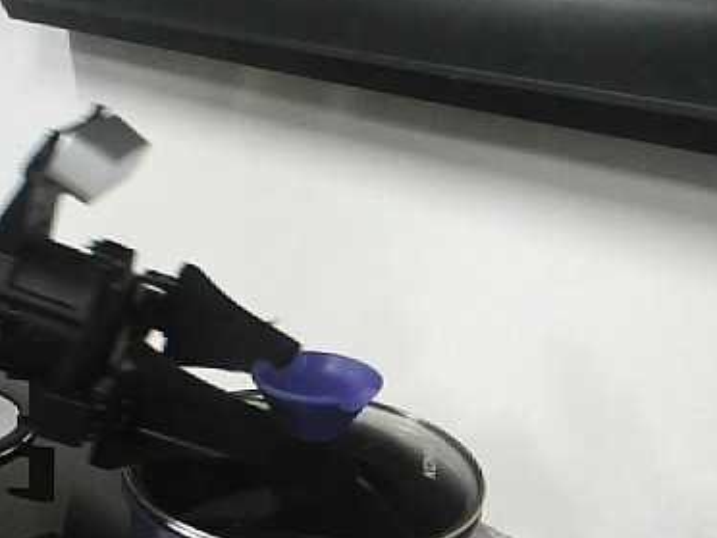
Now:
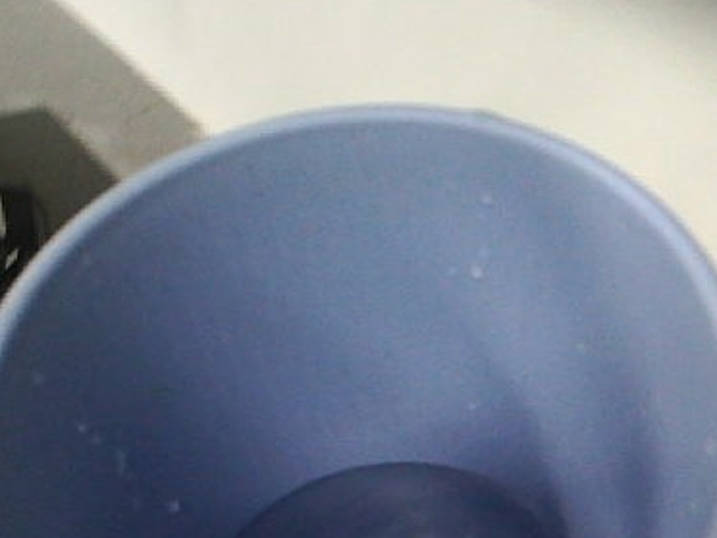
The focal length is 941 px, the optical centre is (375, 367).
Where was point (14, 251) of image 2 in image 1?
[32, 429]
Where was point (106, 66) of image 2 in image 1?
hidden
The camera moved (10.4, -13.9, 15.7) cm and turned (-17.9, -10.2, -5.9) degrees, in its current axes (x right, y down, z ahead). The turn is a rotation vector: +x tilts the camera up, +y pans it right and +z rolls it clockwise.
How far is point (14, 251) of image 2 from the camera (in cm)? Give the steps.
Match in image 1: (32, 429)
Lens distortion: small
Without the rotation = (32, 429) rotated by (17.9, 10.2, 5.9) degrees = (216, 107)
Parallax in x = 216 - 14 = 202 px
Pixels from centre = 216 - 375 = -159 px
Depth = (focal length · move right - pixels from centre · move ahead) / parallax = (941 · 10.4 - (-159) · 15.7) / 202 = (9786.4 - (-2496.3)) / 202 = 12282.7 / 202 = 60.8 cm
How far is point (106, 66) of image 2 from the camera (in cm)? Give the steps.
Match in image 1: hidden, so can't triangulate
Depth ≈ 86.1 cm
